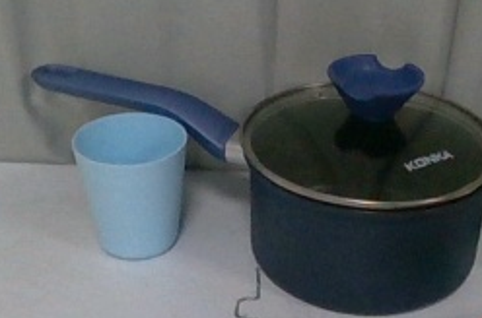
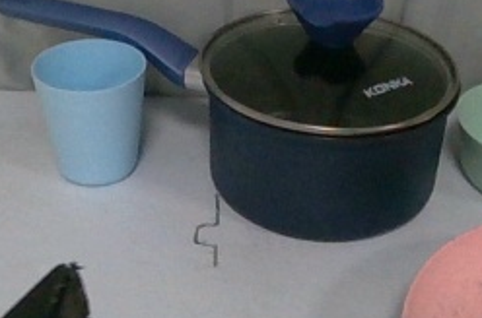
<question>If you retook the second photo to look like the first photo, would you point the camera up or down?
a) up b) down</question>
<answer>a</answer>
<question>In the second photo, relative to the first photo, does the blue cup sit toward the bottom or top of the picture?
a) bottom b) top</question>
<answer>b</answer>
